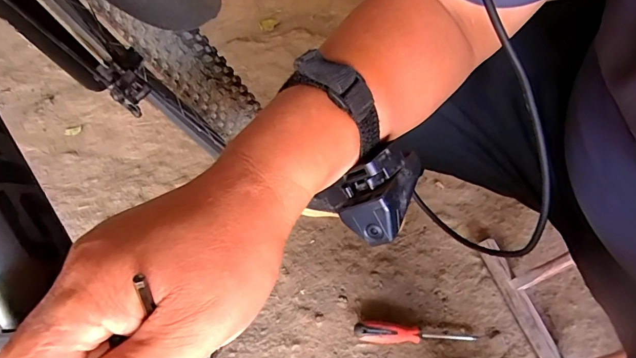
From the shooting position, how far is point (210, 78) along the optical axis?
344mm

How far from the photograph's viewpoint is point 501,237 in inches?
30.78

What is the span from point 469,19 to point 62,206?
2.779 feet

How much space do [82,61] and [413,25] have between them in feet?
1.268

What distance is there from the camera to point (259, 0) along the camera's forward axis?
4.012 feet

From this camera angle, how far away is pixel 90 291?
146 mm

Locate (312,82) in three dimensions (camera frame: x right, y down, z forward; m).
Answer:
(-0.003, -0.053, 0.222)

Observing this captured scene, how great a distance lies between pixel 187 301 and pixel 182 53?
23.7 centimetres

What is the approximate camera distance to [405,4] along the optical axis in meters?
0.261

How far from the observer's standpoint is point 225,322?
0.156 meters

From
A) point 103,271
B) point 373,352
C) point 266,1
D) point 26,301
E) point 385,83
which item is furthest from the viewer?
point 266,1

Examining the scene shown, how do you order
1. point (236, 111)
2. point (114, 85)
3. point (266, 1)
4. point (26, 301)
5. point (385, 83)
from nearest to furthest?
point (26, 301)
point (385, 83)
point (236, 111)
point (114, 85)
point (266, 1)

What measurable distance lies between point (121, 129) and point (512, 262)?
2.965 ft

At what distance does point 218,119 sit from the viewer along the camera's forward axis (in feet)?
1.206

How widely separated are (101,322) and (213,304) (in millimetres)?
40

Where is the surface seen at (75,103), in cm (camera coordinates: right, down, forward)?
(-60.9, -19.0, 100.7)

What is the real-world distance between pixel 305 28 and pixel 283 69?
0.592ft

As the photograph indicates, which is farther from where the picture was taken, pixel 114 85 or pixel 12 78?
pixel 12 78

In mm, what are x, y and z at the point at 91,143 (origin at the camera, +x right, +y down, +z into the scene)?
(-532, -83, 944)

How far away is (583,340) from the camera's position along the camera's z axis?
2.231 feet

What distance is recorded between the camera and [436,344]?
677mm

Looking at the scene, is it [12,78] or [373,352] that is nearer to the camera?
[373,352]
